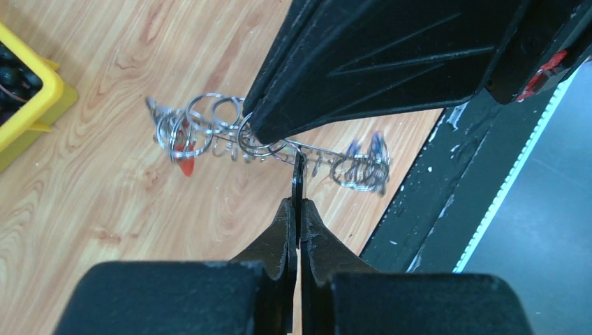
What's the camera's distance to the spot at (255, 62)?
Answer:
Around 368 mm.
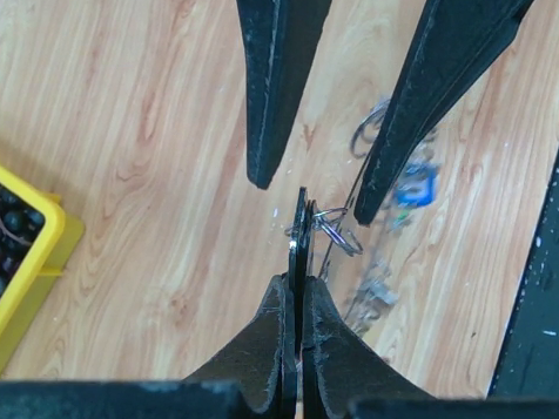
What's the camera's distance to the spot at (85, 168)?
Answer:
Around 510 mm.
